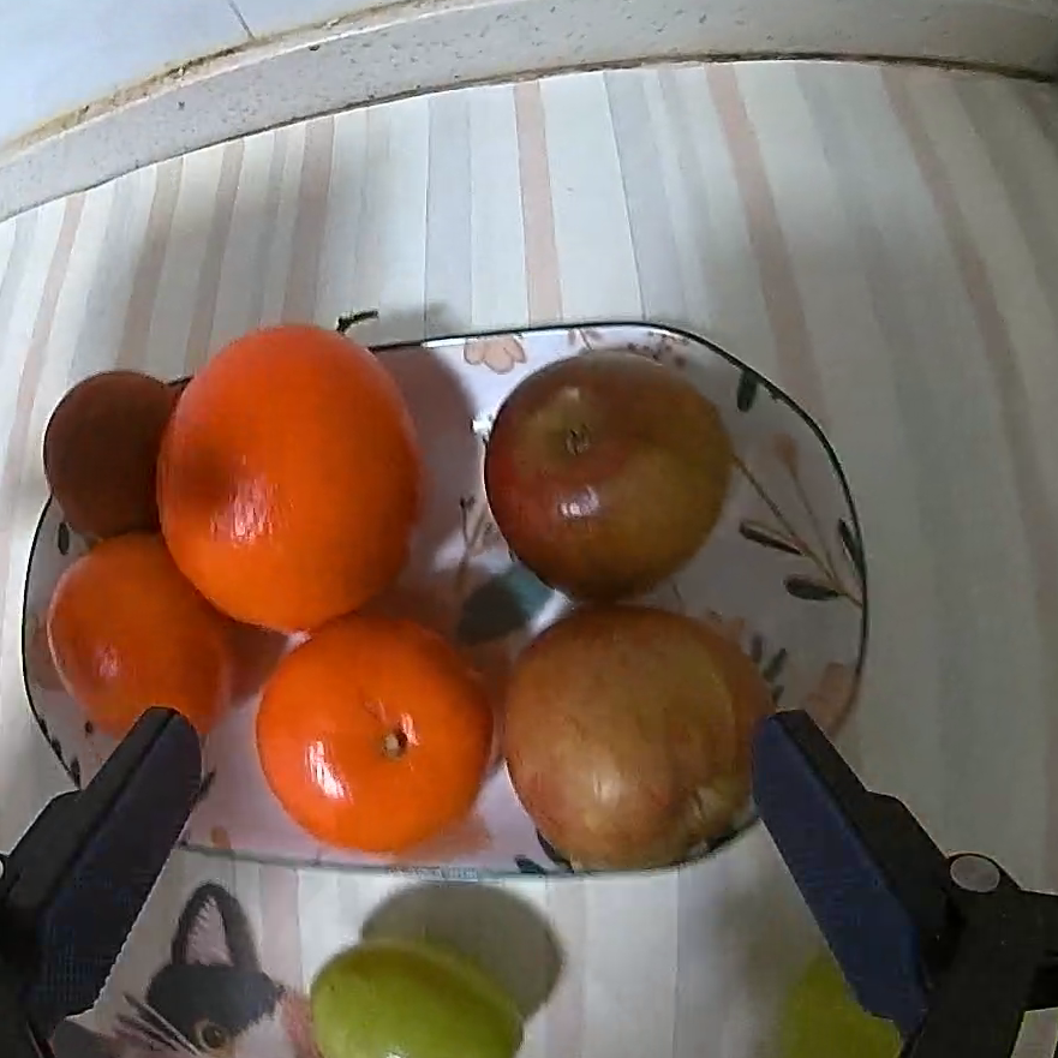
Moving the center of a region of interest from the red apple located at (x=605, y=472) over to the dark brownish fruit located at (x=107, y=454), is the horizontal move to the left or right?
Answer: left
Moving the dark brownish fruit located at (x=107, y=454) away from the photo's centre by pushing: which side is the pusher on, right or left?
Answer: right
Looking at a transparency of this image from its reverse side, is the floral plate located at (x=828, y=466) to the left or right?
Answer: left
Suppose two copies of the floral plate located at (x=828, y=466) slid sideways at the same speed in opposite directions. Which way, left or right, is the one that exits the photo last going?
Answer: left
